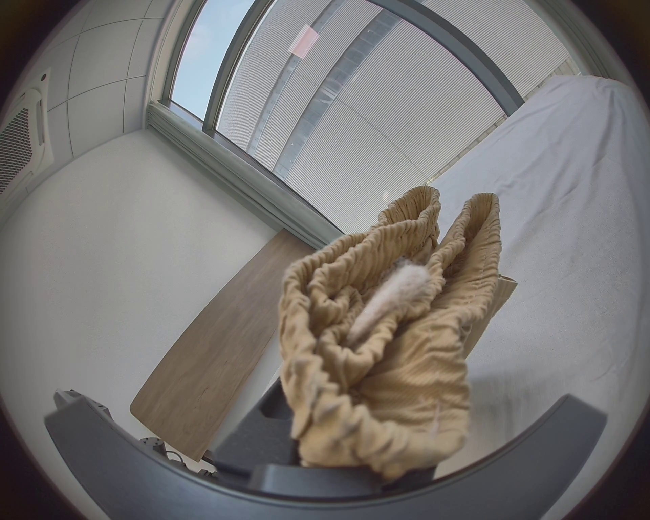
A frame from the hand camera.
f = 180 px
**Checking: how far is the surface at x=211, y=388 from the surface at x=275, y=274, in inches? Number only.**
29.7

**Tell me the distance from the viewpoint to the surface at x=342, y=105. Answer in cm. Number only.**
82.7

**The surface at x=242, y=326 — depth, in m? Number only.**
0.855

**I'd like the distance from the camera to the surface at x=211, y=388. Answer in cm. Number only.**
61.1

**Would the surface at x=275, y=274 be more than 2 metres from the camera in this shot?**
No

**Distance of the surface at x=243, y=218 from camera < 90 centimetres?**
No

